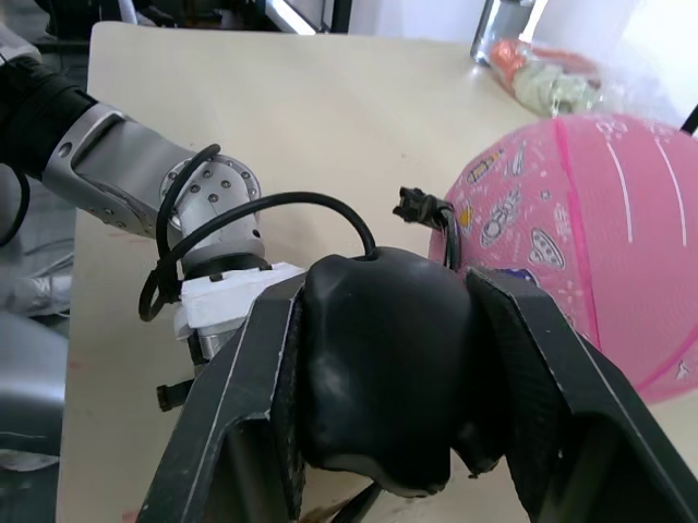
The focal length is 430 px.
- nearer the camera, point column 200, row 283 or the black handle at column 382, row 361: The black handle at column 382, row 361
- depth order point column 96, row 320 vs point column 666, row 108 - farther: Point column 666, row 108
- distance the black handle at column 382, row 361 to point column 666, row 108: 77 cm
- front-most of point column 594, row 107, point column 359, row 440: Point column 359, row 440
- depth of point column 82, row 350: 25 cm
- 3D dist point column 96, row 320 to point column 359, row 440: 26 cm
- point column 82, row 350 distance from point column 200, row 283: 12 cm
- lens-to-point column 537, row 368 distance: 6 cm
